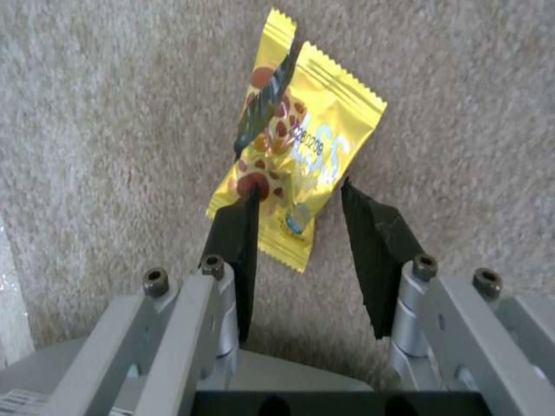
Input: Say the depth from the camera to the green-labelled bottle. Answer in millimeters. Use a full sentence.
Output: There isn't a green-labelled bottle in this view.
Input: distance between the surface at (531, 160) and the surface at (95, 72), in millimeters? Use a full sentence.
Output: The direct distance between the surface at (531, 160) and the surface at (95, 72) works out to 225 mm.
